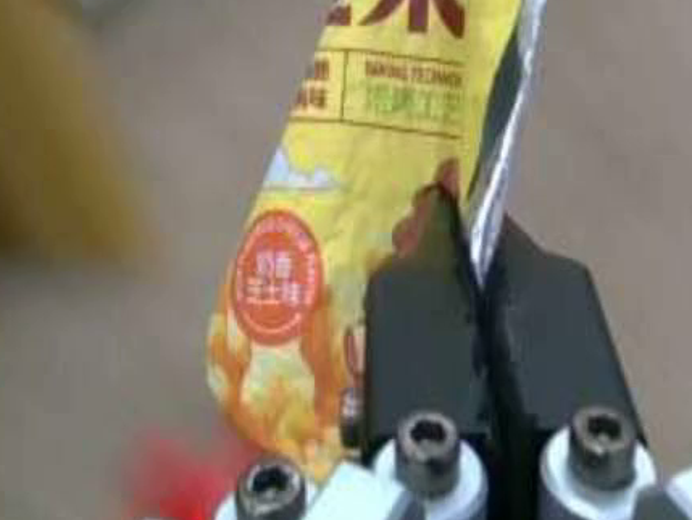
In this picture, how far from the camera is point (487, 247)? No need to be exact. Around 5 inches.
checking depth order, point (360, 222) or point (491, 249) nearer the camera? Point (491, 249).
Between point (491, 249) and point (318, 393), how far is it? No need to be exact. Around 2 inches.
